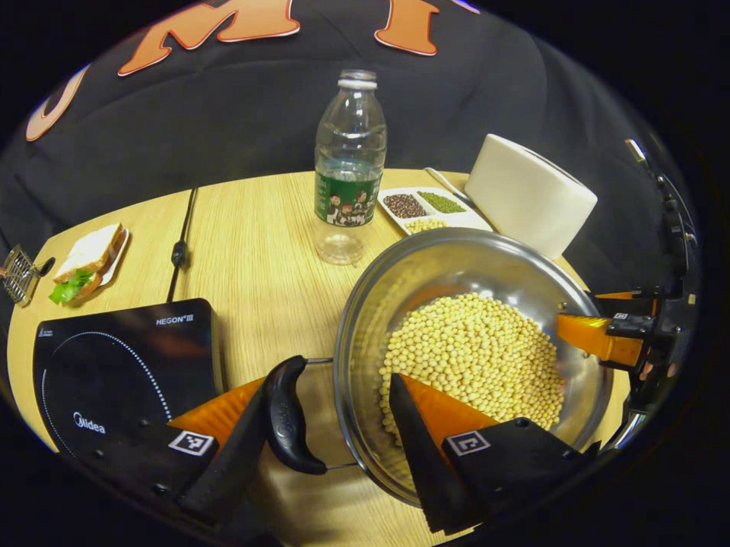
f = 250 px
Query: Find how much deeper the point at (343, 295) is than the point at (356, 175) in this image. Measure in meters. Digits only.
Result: 0.058
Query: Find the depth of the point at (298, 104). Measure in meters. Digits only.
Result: 0.341
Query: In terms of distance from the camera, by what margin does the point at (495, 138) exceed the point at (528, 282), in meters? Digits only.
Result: 0.076
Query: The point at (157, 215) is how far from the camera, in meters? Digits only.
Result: 0.296
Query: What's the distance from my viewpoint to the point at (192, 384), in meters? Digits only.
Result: 0.112
